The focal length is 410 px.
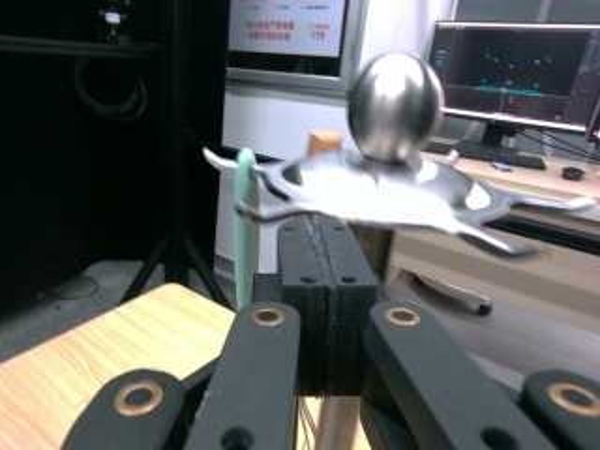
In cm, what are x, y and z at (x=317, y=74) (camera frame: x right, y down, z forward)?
(6.3, -54.9, 148.4)

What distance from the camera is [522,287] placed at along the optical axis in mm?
1361

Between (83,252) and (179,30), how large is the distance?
3.073ft

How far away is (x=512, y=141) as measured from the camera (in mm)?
1761

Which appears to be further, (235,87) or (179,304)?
(235,87)

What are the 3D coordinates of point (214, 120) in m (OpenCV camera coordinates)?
(-0.335, -0.407, 1.575)

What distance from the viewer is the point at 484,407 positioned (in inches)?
2.02

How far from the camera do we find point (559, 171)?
1.429m

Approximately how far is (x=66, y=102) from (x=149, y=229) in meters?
0.676

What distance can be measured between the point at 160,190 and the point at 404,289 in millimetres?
1260

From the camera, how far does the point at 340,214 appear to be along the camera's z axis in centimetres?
9.9

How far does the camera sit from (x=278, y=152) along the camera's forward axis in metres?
1.676

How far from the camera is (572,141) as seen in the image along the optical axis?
1.750 metres

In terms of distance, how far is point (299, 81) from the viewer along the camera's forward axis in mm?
1521

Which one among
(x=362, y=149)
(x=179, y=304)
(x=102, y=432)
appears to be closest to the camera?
(x=102, y=432)

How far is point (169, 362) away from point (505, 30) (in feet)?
5.144

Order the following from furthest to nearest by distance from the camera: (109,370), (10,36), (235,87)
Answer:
(235,87) → (10,36) → (109,370)

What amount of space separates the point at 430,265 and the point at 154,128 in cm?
122.9

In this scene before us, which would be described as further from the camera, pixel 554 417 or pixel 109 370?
pixel 109 370

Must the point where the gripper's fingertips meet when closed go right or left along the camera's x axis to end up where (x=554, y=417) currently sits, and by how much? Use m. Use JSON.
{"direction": "right", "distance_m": 0.029}

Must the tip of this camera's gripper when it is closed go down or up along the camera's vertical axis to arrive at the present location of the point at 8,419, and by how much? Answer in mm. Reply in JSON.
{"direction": "down", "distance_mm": 230}

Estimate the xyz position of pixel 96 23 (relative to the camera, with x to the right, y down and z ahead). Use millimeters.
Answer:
(-689, -683, 1332)

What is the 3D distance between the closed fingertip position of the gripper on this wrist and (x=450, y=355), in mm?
57

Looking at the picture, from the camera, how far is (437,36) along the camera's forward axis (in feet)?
5.278

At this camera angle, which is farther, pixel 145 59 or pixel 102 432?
pixel 145 59

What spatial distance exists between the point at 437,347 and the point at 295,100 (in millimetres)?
1583

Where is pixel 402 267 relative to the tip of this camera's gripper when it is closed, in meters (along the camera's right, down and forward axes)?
(0.385, 0.154, 1.468)
